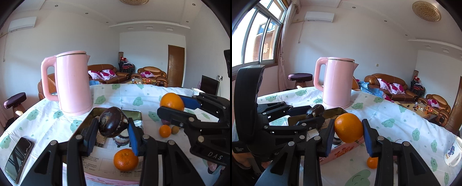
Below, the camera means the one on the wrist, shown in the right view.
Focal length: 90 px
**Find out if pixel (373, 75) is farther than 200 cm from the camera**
yes

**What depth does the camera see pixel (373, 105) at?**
42 cm

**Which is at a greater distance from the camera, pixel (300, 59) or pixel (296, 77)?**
pixel (300, 59)

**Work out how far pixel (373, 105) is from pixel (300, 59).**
237 cm

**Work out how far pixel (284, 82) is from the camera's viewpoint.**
181 cm

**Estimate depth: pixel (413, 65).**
325 cm

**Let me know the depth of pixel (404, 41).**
263 cm

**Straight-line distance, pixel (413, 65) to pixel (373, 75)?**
260 cm

